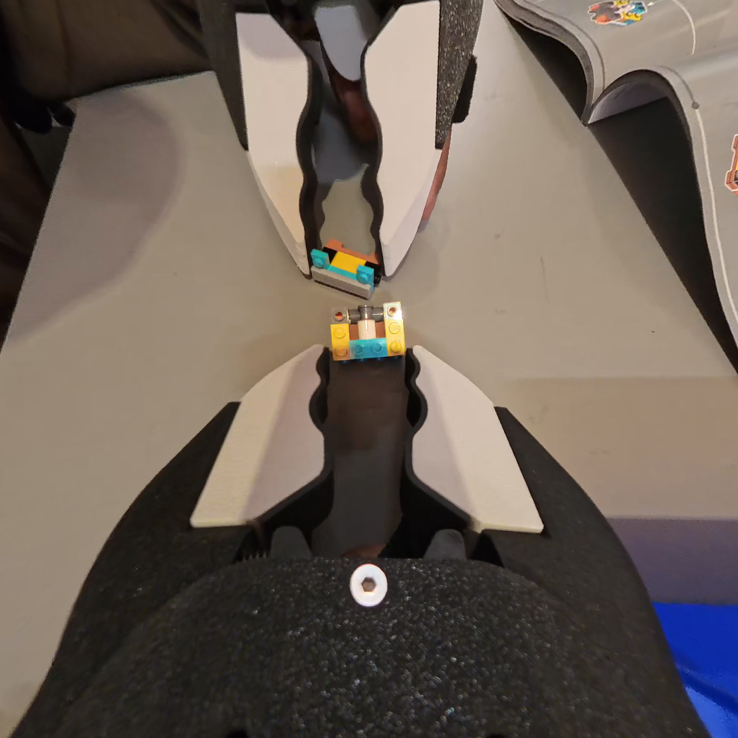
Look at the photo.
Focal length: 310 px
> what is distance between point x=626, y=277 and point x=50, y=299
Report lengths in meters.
It's about 0.313 meters.
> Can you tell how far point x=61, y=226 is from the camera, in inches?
That's 7.5 inches.
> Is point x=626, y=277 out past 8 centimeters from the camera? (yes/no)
yes
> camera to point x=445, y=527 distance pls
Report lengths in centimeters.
Depth: 6.8 centimeters.
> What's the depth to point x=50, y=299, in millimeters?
Roughly 177 millimeters from the viewpoint.
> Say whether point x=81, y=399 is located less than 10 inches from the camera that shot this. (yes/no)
yes
